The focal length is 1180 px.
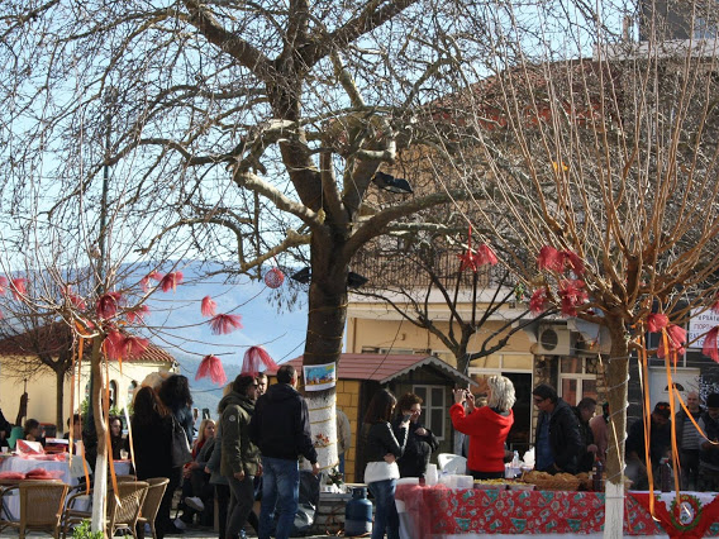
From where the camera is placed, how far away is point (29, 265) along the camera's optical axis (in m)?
9.59

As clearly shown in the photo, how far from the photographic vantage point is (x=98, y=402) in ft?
28.1

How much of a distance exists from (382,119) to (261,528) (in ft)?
14.2

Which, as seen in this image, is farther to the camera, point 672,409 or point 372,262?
point 372,262

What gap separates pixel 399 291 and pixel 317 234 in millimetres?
15885

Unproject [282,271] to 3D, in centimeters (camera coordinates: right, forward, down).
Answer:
(-109, 1677, 3)

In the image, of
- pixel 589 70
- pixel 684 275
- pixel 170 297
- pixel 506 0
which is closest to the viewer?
pixel 684 275

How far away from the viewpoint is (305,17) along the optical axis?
36.6ft

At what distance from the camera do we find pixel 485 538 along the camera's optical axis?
9660mm

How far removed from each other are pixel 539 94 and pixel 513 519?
443 centimetres

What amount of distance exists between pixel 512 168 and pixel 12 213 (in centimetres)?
465

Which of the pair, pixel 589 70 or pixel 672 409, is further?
pixel 589 70

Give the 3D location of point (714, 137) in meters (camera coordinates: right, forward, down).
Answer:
(3.87, 12.81, -1.44)

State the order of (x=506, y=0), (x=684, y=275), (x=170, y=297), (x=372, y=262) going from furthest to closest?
1. (x=372, y=262)
2. (x=170, y=297)
3. (x=506, y=0)
4. (x=684, y=275)

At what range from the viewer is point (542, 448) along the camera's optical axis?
38.7 feet

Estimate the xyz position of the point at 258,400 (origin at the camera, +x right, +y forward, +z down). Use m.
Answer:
(-0.95, 11.15, 1.24)

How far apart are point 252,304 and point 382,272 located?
9.91 m

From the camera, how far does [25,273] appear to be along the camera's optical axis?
31.3 feet

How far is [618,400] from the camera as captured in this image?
275 inches

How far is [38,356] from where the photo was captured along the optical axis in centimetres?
3379

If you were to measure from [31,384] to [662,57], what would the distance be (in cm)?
4070

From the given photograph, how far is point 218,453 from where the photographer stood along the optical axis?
12.4 meters
